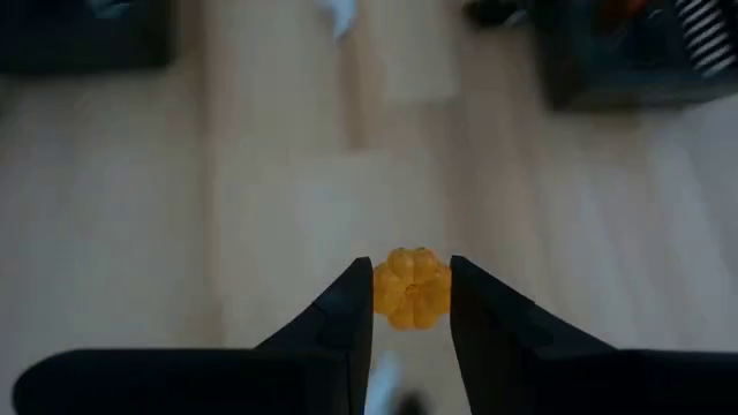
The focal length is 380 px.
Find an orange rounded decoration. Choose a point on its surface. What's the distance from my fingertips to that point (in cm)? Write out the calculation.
Where the fingertips would meet: pixel (406, 272), depth ≈ 10.9 cm
Orange rounded decoration: pixel (413, 276), depth ≈ 10.0 cm
Ahead = object depth - fingertip depth = 10.0 - 10.9 = -0.9 cm
Right of the fingertips ≈ 0.1 cm
Down from the fingertips ≈ -0.1 cm
Straight-line distance = √(ahead² + right² + down²) = √((-0.9)² + 0.1² + (-0.1)²) = 0.9 cm
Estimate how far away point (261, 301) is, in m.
0.18
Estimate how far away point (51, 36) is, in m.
0.16
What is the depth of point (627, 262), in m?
0.19
